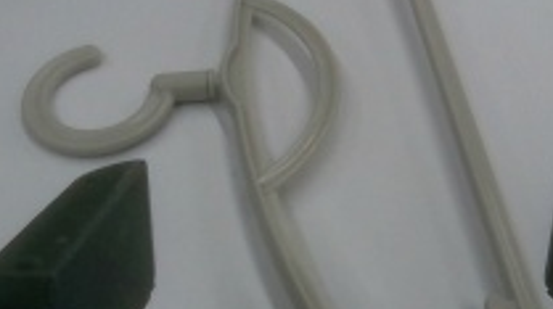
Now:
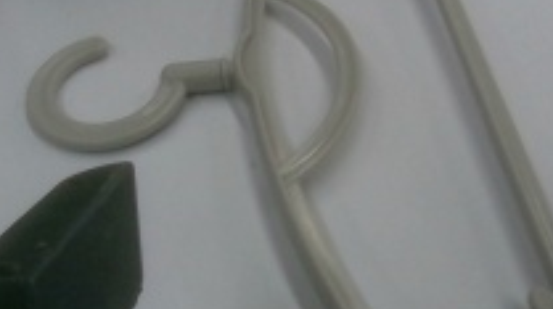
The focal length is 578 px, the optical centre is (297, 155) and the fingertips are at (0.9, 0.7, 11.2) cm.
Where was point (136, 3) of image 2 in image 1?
[128, 13]
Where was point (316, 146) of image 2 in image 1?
[294, 156]
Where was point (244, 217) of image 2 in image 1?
[225, 223]
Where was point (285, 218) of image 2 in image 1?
[262, 225]
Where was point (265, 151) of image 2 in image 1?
[247, 160]
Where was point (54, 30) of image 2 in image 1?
[48, 37]
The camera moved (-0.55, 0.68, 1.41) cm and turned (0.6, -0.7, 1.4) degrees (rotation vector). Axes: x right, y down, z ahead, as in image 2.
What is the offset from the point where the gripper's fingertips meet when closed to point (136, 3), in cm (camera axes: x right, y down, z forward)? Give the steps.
In image 1: (128, 13)
Lens distortion: small
With the camera's turn undone = (128, 13) rotated by (-0.6, 0.7, -1.4) degrees = (133, 24)
Shift in y = 24 - 3 = 21 px
Pixels from centre = 24 - 155 = -131 px
Depth = (focal length * move down - pixels from centre * move ahead) / shift = (578 * 0.68 - (-131) * 1.41) / 21 = (393.04 - (-184.71)) / 21 = 577.75 / 21 = 27.5 cm
Right of the camera = (x - centre x) * depth / focal length = (136 - 297) * 27.5 / 578 = -7.7 cm
Down from the camera = (y - centre y) * depth / focal length = (3 - 155) * 27.5 / 578 = -7.2 cm
From the fingertips = (right, down, depth) - fingertips = (-7.7, -7.2, 27.5) - (0.9, 0.7, 11.2) = (-8.6, -7.9, 16.3) cm
If I closed now, would that point be between the fingertips? no
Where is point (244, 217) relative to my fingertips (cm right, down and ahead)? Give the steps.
In image 1: (225, 223)
Lens distortion: small
With the camera's turn undone = (225, 223) rotated by (-0.6, 0.7, -1.4) degrees = (234, 231)
Shift in y = 231 - 217 = 14 px
Pixels from centre = 231 - 155 = 76 px
Depth = (focal length * move down - pixels from centre * move ahead) / shift = (578 * 0.68 - 76 * 1.41) / 14 = (393.04 - 107.16) / 14 = 285.88 / 14 = 20.4 cm
Right of the camera = (x - centre x) * depth / focal length = (244 - 297) * 20.4 / 578 = -1.9 cm
Down from the camera = (y - centre y) * depth / focal length = (217 - 155) * 20.4 / 578 = 2.2 cm
From the fingertips = (right, down, depth) - fingertips = (-1.9, 2.2, 20.4) - (0.9, 0.7, 11.2) = (-2.8, 1.5, 9.2) cm
If I closed now, would that point be between the fingertips? no
